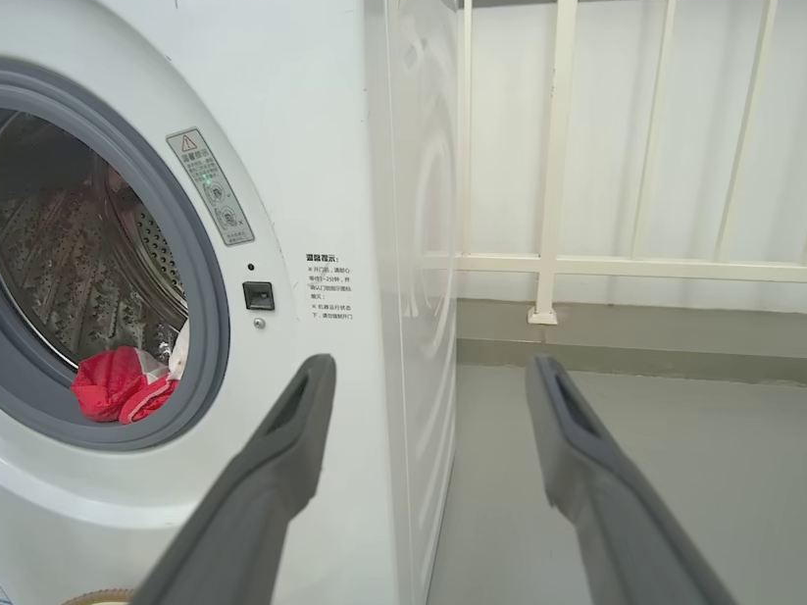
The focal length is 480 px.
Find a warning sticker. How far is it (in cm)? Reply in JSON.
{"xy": [186, 142], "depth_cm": 32.5}
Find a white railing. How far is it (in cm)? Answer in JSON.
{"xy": [548, 263], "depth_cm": 126.5}
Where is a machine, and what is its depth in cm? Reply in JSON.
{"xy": [122, 126], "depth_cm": 32.8}
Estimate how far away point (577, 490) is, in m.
0.08
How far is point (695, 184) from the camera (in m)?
1.17
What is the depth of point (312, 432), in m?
0.09
